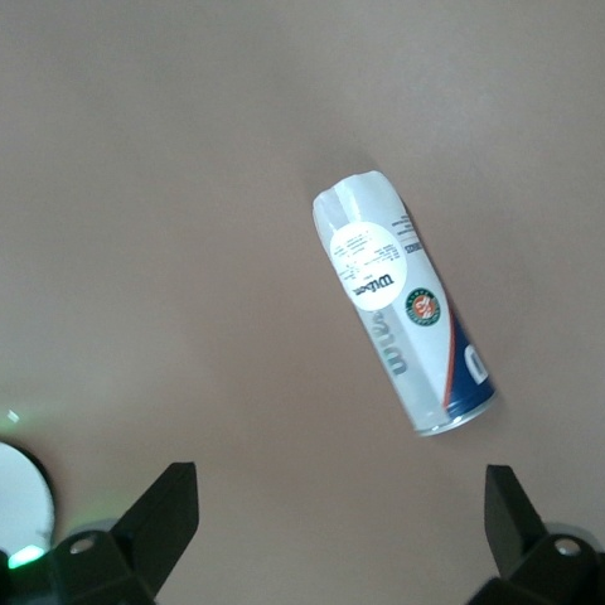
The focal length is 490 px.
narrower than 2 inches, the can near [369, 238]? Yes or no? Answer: no
